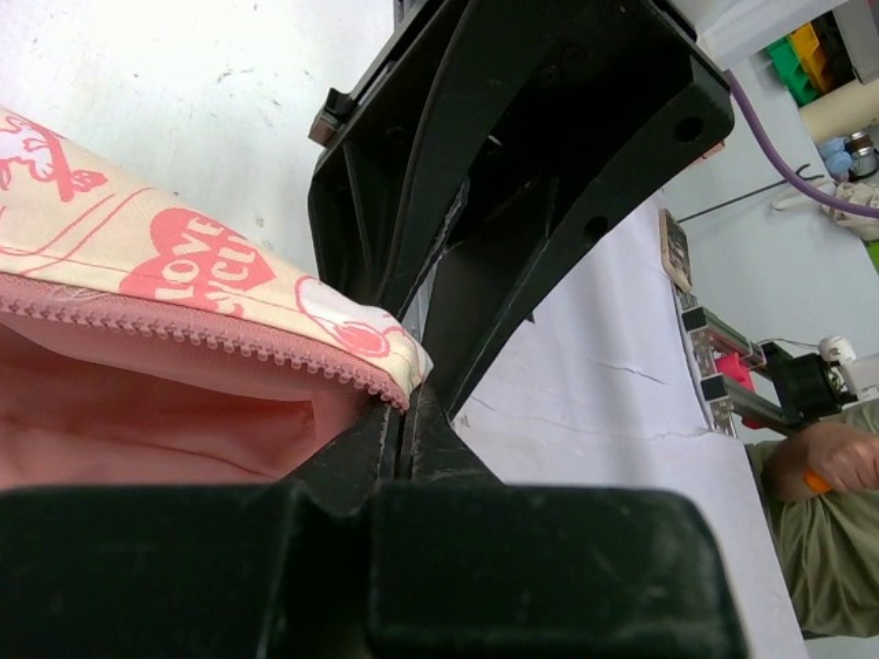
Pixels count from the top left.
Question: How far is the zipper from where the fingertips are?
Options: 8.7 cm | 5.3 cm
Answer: 8.7 cm

